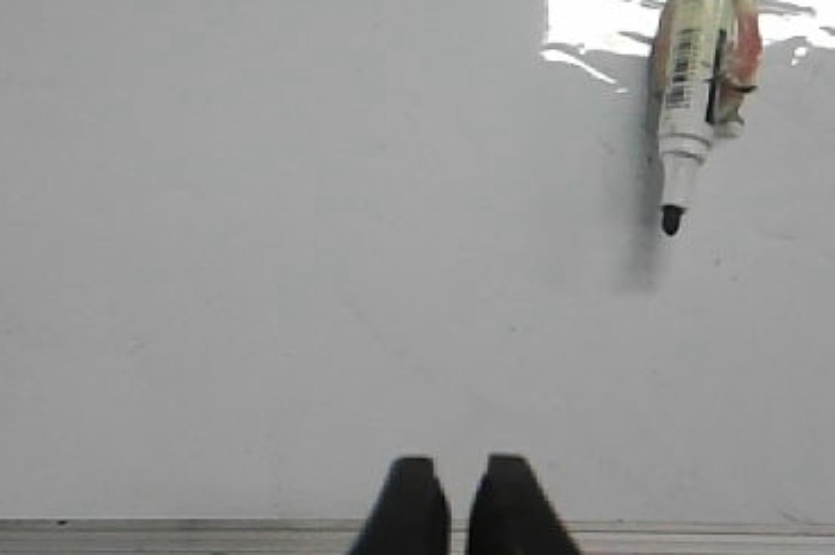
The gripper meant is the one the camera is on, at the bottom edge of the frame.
Q: The whiteboard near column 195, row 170 - right of the hand or not? True or false?
A: false
Q: My fingers need to get to the white marker. Left or right, up or down, forward or back, by how much each? No need to be exact. Say it as you would aloud.
A: seven centimetres to the right, then one centimetre up, then twenty centimetres forward
Q: For this image, determine the depth of the whiteboard. No need to be exact. Say it as you would aloud.
A: thirty-two centimetres
